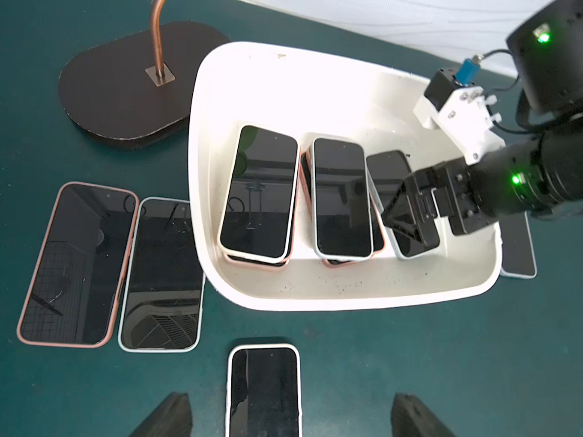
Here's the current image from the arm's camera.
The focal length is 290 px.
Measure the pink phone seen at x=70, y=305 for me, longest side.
6.0 inches
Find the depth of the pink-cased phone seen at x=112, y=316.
11.0 inches
